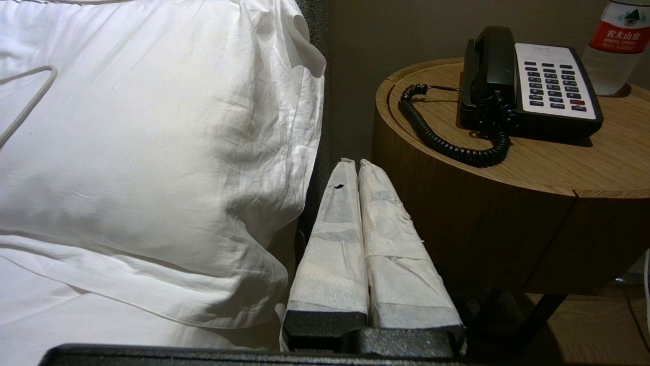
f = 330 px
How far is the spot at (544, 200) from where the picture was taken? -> 0.317 meters
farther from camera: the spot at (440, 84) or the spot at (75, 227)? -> the spot at (440, 84)
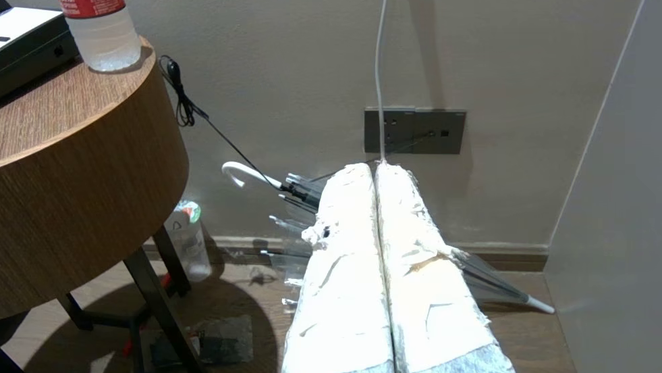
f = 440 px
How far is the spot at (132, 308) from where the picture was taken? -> 0.952 meters
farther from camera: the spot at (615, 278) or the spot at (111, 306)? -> the spot at (111, 306)
